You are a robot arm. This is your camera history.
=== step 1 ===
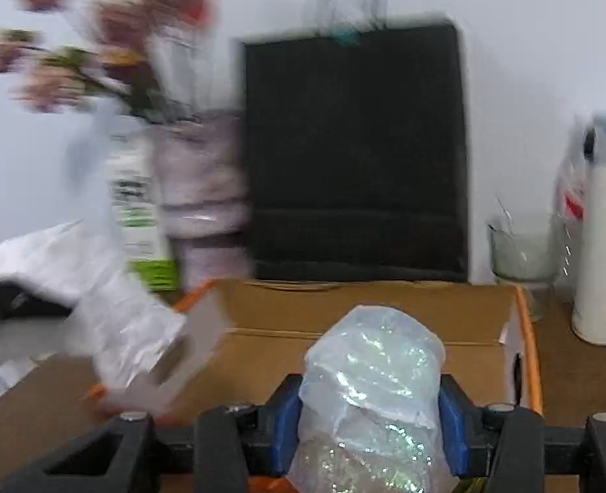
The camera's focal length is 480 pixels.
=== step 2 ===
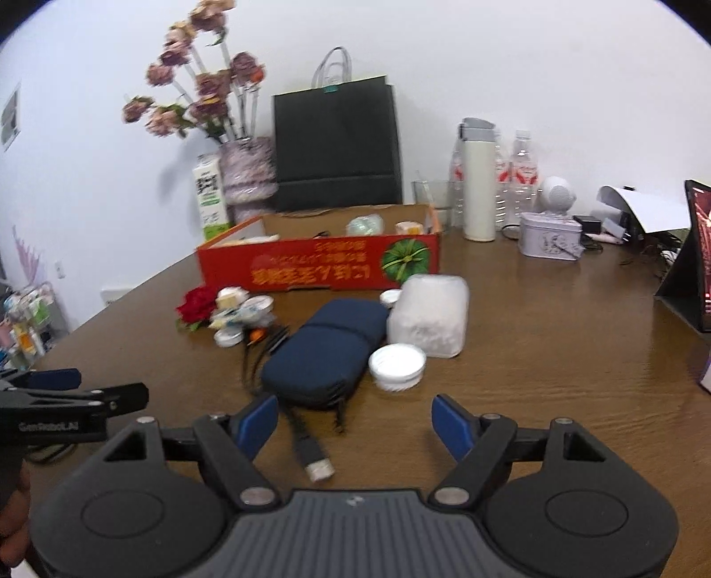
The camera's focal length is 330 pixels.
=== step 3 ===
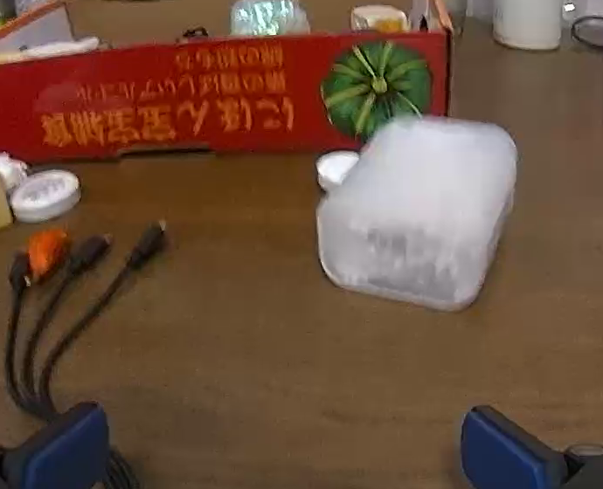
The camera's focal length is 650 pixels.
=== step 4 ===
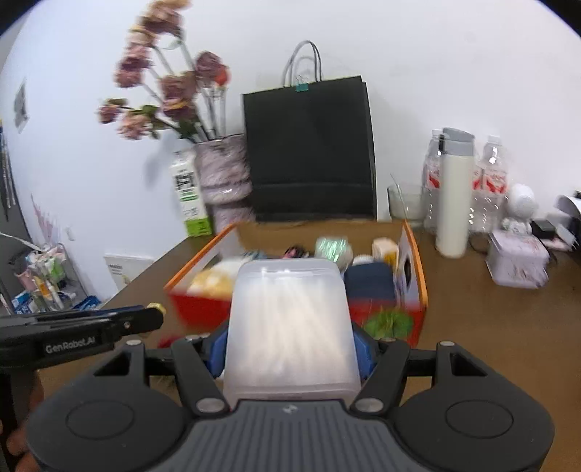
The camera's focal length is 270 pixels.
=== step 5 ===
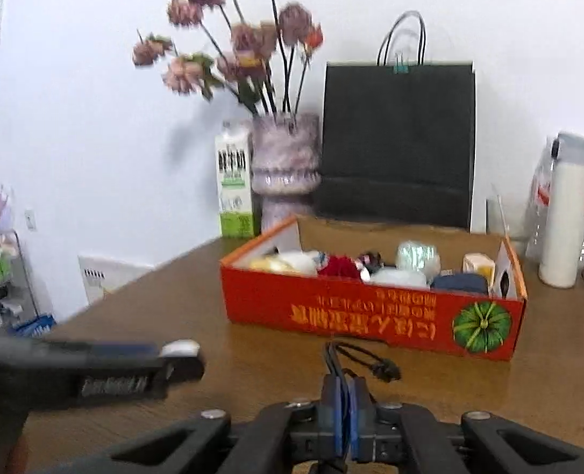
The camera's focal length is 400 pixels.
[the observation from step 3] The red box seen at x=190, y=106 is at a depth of 13.9in.
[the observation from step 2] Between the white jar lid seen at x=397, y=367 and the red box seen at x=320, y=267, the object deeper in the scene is the red box.
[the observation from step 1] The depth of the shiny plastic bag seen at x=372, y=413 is 4.3in.
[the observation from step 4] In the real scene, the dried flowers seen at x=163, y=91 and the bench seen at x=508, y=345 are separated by 26.8in, point to point.
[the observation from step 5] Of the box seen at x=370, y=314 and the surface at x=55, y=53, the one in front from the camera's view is the box seen at x=370, y=314.
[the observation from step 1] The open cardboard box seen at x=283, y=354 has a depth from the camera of 19.3in.
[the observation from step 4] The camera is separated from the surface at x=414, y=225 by 19.0in.
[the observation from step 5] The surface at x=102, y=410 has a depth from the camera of 12.4in.
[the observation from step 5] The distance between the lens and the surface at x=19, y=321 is 61.3in.
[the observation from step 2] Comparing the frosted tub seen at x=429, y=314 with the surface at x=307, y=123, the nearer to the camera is the frosted tub seen at x=429, y=314.
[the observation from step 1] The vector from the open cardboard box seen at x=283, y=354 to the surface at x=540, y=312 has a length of 11.0in.
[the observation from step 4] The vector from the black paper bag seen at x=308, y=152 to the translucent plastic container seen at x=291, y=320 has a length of 17.2in.
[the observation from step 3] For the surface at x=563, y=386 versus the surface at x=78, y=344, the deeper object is the surface at x=78, y=344.
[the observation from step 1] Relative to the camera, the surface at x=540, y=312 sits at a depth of 18.5in.
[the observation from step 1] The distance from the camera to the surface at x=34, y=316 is 9.4in.
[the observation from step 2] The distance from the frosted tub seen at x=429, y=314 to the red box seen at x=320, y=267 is 7.0in.
